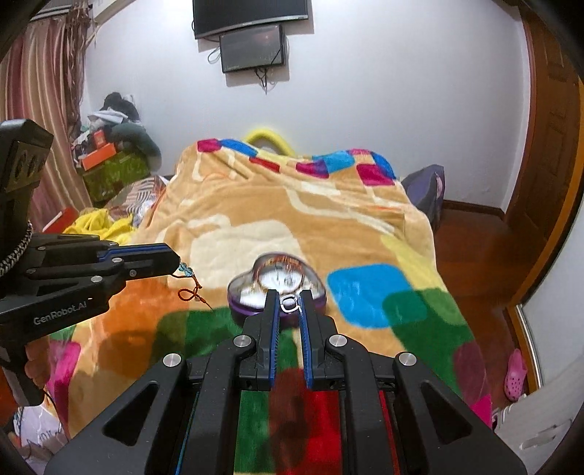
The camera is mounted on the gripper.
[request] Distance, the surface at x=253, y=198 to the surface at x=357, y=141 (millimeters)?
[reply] 1190
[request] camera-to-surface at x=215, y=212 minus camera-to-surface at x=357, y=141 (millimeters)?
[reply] -907
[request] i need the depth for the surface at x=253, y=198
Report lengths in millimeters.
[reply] 412
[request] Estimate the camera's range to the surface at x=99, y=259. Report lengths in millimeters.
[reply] 115
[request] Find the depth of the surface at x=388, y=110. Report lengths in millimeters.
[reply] 1132
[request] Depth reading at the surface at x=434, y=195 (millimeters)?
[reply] 1120
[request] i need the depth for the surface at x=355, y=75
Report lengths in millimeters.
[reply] 1038
